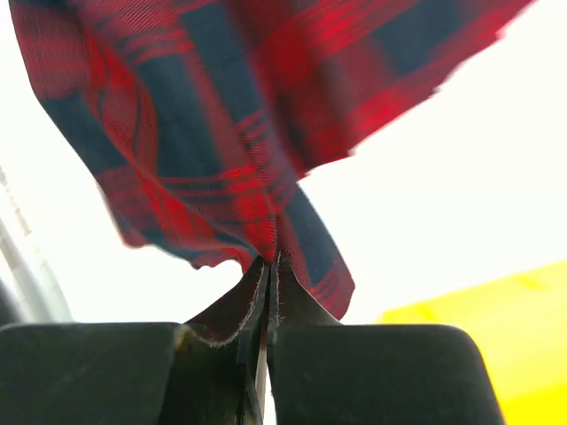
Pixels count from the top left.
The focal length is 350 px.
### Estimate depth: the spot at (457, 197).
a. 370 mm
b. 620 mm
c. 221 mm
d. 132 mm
a

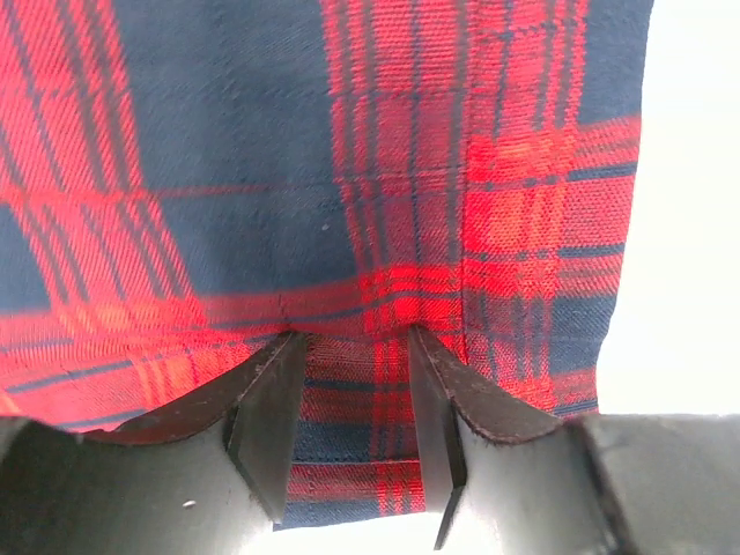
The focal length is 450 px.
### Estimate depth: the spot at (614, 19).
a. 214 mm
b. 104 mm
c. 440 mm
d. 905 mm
b

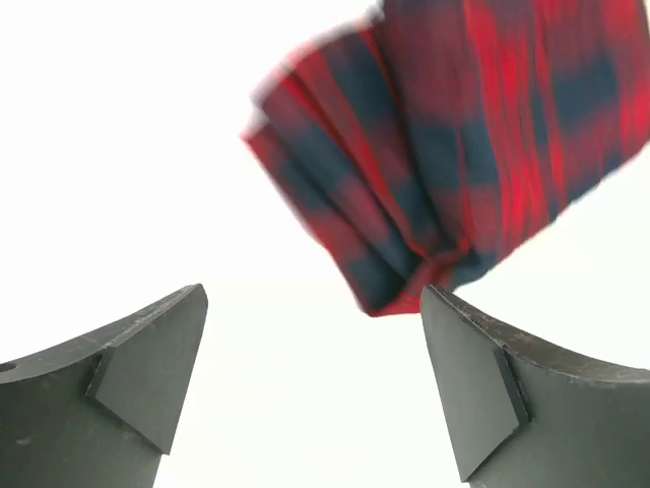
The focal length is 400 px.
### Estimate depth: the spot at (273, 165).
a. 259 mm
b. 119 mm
a

